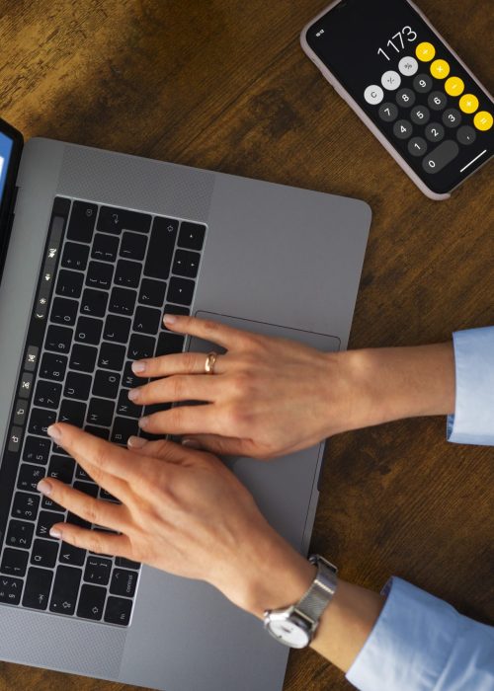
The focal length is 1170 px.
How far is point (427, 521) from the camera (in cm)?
78.7
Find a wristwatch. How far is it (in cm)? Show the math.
Location: (304, 609)
Edges: (280, 642), (334, 566)
Span in pixels = √((334 − 280)² + (642 − 566)²) = 93 px
True span ≈ 5.9 cm
Distance = focal length × true span ÷ span in pixels = 1170 × 5.9 ÷ 93 = 74.2 cm
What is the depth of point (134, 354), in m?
0.764
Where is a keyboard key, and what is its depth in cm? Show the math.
Location: (161, 248)
Edges: (155, 277), (167, 218)
Span in pixels = √((167 − 155)² + (277 − 218)²) = 60 px
True span ≈ 4.0 cm
Distance = focal length × true span ÷ span in pixels = 1170 × 4.0 ÷ 60 = 78.0 cm
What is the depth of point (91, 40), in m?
0.789
